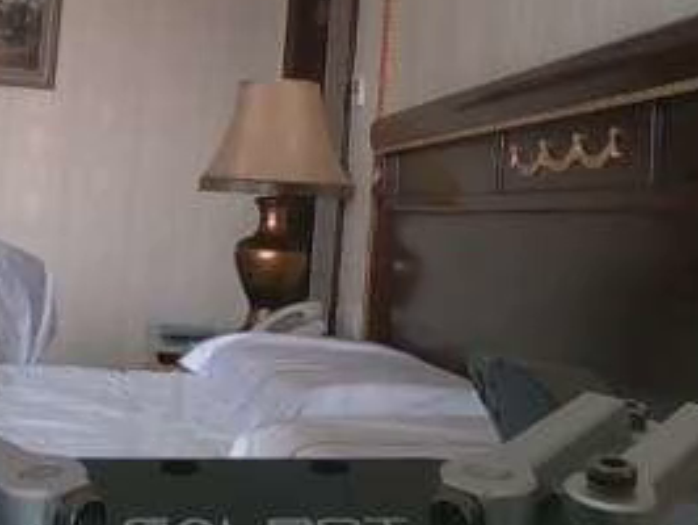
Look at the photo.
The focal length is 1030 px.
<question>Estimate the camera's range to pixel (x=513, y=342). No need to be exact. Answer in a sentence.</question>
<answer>Looking through the camera, pixel (x=513, y=342) is about 166 centimeters away.</answer>
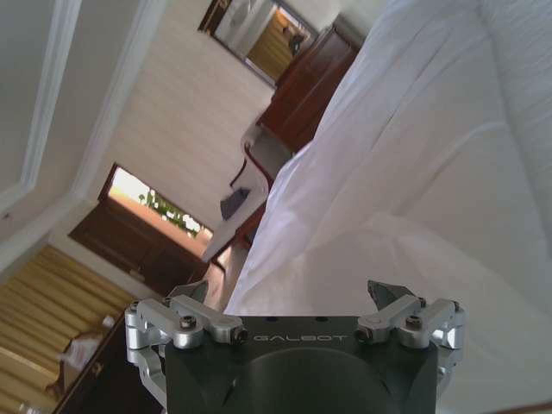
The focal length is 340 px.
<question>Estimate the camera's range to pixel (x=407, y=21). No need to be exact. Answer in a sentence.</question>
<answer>Looking through the camera, pixel (x=407, y=21) is about 79 centimeters away.</answer>
